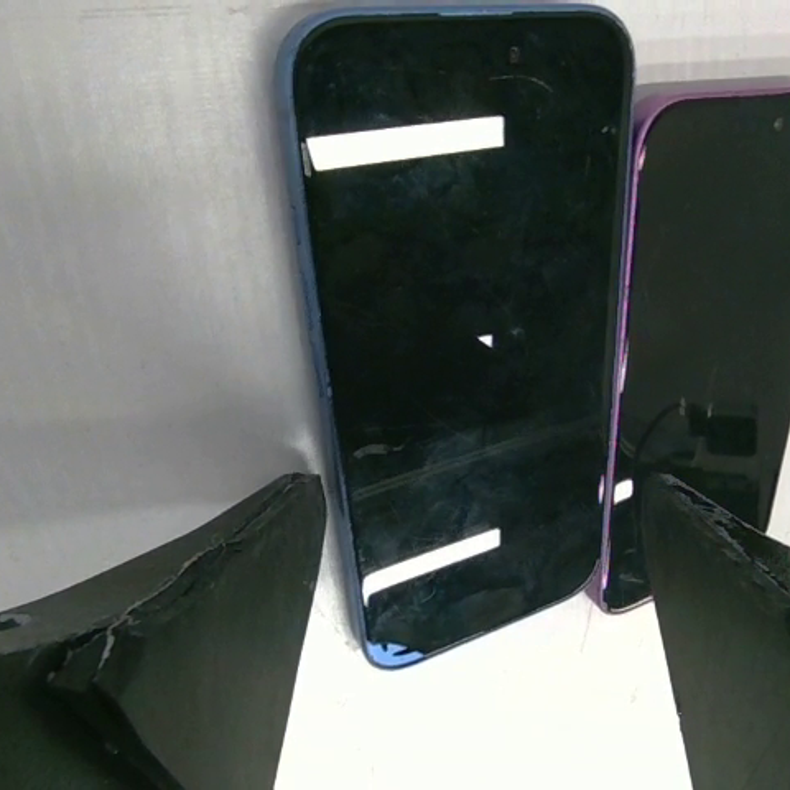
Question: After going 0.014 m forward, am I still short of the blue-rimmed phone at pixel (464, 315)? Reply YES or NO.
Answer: YES

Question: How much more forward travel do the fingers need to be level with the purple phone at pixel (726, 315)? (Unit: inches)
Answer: 2.3 in

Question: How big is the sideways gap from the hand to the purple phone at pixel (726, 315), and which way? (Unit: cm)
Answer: right by 6.4 cm

